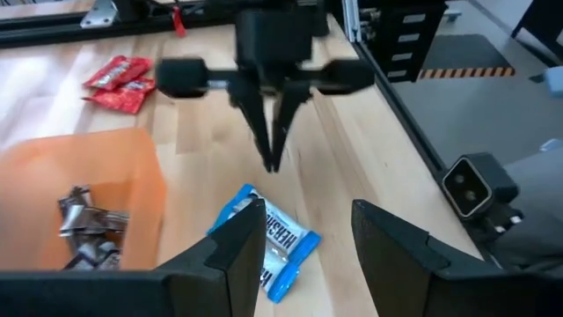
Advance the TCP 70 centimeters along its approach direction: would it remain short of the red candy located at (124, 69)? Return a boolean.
False
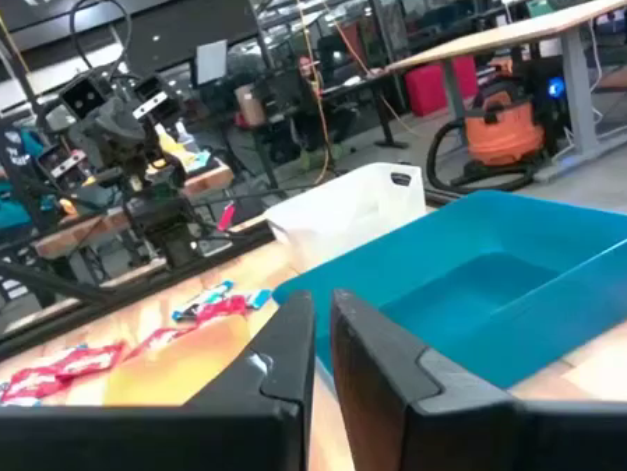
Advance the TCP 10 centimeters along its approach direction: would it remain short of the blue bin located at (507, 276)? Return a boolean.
True
